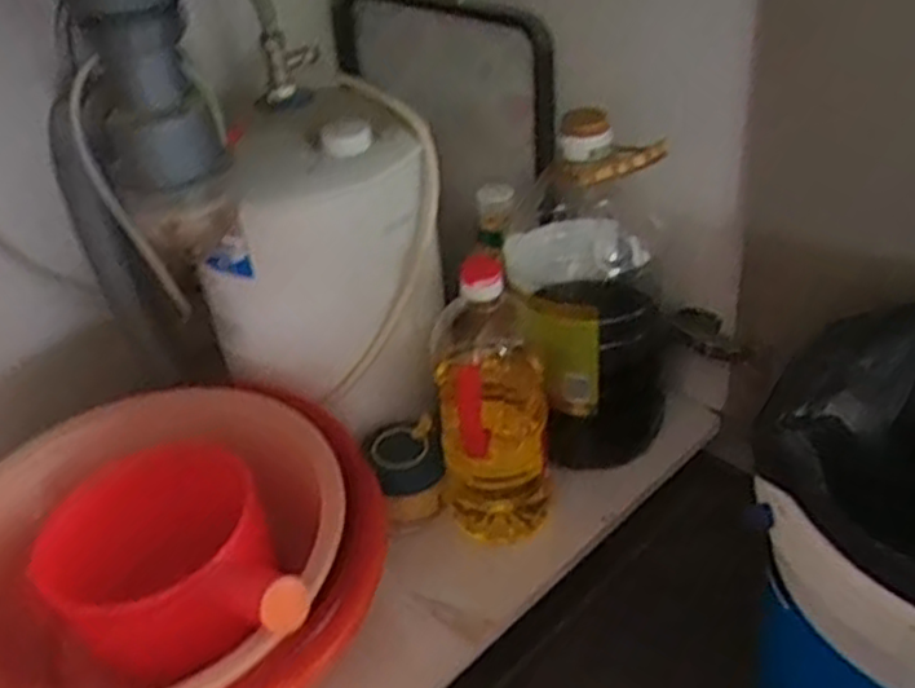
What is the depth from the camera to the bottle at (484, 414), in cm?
84.5
